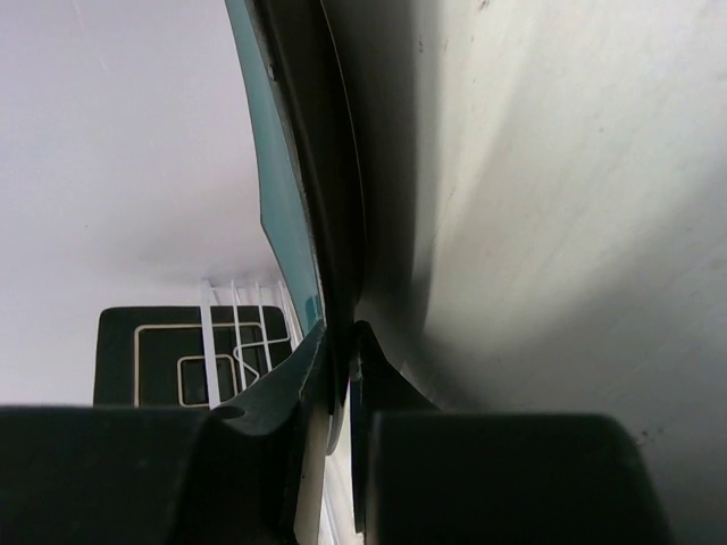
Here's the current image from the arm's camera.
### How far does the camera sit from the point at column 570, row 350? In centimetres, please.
6.2 centimetres

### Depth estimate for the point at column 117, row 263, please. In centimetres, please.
48.0 centimetres

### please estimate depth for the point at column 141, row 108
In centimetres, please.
34.0 centimetres

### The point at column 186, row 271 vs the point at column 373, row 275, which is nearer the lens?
The point at column 373, row 275

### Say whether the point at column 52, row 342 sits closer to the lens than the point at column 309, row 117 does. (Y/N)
N

